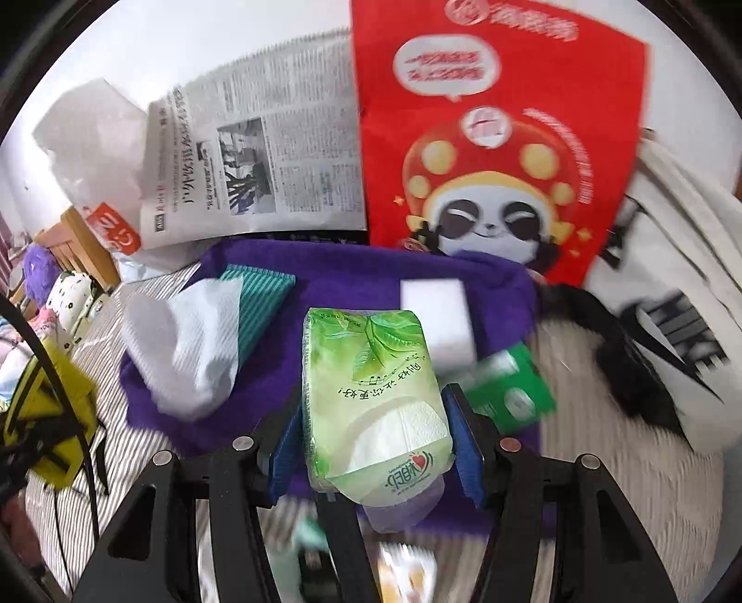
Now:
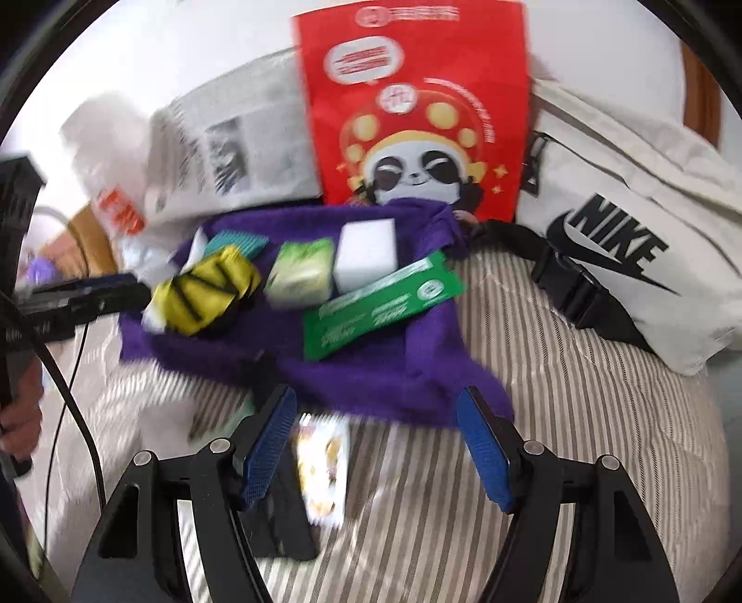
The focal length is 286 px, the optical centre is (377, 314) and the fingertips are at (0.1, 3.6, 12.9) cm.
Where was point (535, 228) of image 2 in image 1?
[606, 302]
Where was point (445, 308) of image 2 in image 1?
[536, 428]
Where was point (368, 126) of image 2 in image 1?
[442, 156]
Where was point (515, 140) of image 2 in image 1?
[609, 204]
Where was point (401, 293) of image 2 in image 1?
[485, 401]
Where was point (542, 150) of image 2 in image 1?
[633, 221]
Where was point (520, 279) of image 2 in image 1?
[583, 358]
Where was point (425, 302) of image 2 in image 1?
[516, 420]
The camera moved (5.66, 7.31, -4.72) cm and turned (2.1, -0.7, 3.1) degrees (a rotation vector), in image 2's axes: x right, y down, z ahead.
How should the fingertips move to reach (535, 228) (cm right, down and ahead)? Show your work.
In image 1: (606, 302)
Lens distortion: too large to triangulate
Depth ≈ 25.1 cm
Right of the camera ≈ 16.3 cm
Down from the camera ≈ -8.8 cm
Offset = (right, down, depth) - fingertips = (16.3, -8.8, 25.1) - (0.1, 3.6, 12.9) = (16.2, -12.4, 12.2) cm
Between the fingers? no
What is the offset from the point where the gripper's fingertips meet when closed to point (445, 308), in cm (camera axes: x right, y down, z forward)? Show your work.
In image 1: (536, 428)
Lens distortion: too large to triangulate
Depth ≈ 18.8 cm
Right of the camera = (x - centre x) · depth / focal length = (445 - 377) · 18.8 / 286 = 4.5 cm
Down from the camera = (y - centre y) · depth / focal length = (308 - 314) · 18.8 / 286 = -0.4 cm
Offset = (right, down, depth) - fingertips = (4.5, -0.4, 18.8) - (0.1, 3.6, 12.9) = (4.4, -4.0, 5.9) cm
Between the fingers? no
